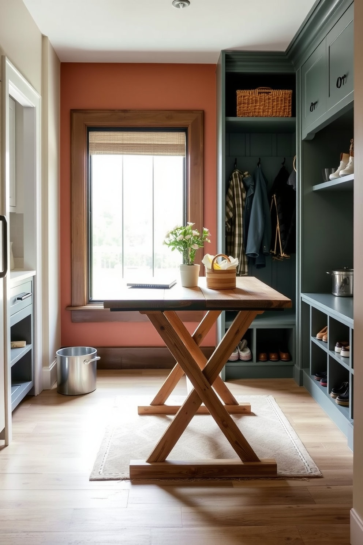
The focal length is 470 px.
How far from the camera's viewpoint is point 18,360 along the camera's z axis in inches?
131

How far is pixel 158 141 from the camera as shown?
4.23m

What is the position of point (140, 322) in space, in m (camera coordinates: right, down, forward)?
(-0.38, 0.46, 4.29)

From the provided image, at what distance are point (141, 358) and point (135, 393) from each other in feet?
2.38

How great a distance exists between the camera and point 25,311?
3.24 meters

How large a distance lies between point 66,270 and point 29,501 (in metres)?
2.42

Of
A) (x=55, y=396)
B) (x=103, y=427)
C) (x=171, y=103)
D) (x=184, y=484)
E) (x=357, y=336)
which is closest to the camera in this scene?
(x=357, y=336)

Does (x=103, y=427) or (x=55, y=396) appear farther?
(x=55, y=396)

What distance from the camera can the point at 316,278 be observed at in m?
3.66

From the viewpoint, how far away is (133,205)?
14.1 ft

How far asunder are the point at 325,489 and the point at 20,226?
2749 mm

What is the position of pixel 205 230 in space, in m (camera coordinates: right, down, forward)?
(0.13, -0.24, 2.63)

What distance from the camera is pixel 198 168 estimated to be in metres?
4.21

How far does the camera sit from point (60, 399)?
3.40m

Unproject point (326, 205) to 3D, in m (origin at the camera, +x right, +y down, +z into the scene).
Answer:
(1.14, -0.52, 3.63)

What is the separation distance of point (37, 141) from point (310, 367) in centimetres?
267

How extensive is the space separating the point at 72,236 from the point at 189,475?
2.53 metres

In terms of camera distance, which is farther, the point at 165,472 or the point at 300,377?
the point at 300,377

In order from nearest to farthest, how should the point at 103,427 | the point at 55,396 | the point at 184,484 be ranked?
the point at 184,484
the point at 103,427
the point at 55,396

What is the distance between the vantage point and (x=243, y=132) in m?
4.21

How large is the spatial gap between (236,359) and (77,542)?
2367mm

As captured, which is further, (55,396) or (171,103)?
(171,103)

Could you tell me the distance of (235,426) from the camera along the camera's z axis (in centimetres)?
234
